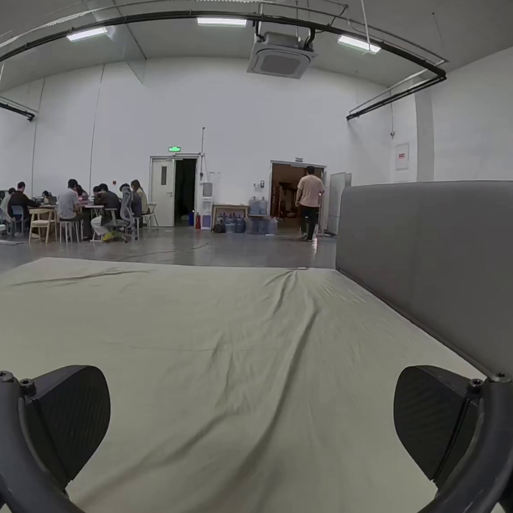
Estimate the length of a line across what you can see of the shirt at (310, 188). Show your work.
Actual size ≈ 82.0 cm
Endpoints: (309, 207), (311, 174)
Apparent size = √((311 - 309)² + (207 - 174)²) = 33 px
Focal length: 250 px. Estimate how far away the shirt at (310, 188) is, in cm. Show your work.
Distance from the camera = focal length × actual size / apparent size = 250 × 82.0 / 33 = 621.2 cm
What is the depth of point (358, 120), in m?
7.045
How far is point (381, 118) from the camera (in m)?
7.099
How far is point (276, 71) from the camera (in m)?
3.834
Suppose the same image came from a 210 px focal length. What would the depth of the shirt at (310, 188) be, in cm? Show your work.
Distance from the camera = focal length × actual size / apparent size = 210 × 82.0 / 33 = 521.8 cm
